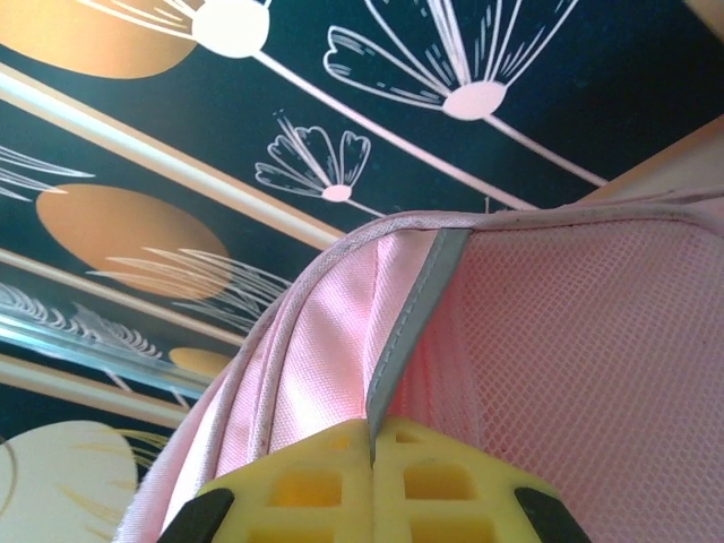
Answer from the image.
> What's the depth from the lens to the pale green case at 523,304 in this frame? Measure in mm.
I can't answer that: there isn't a pale green case in the photo.
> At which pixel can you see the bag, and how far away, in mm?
543,339, 136 mm
